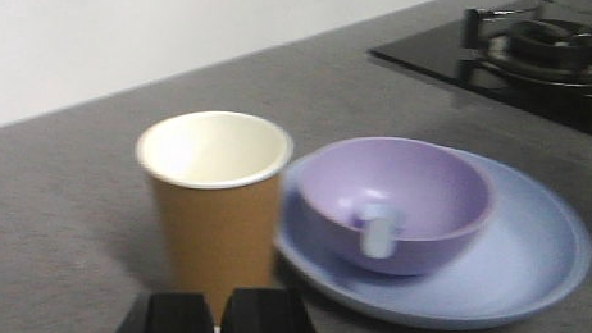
[INFO] camera depth of the black gas hob at (552, 48): 690mm
[INFO] depth at the bowl at (405, 195): 513mm
[INFO] farther object (the plate at (533, 265) | the cup at (213, 215)): The plate
[INFO] width (the bowl at (405, 195)): 128mm
[INFO] the bowl at (405, 195) to the plate at (533, 265) straight line: 106mm
